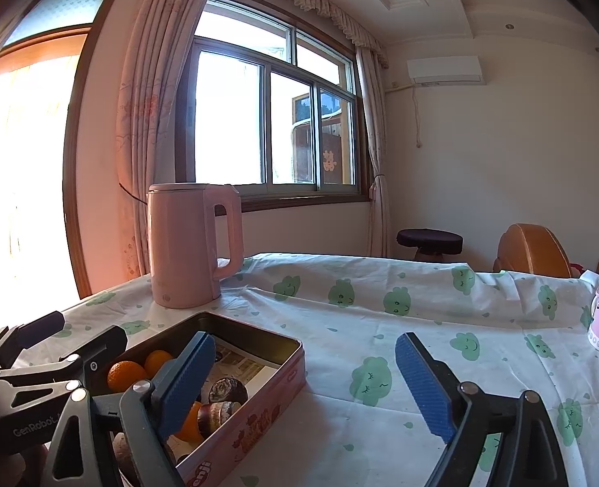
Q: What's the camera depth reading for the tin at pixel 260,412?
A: Approximately 0.16 m.
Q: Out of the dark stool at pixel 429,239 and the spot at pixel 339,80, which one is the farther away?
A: I think the spot at pixel 339,80.
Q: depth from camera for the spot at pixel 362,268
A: Depth: 0.42 m.
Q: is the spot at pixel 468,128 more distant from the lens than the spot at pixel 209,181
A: Yes.
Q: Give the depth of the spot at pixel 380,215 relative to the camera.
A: It's 2.28 m away.
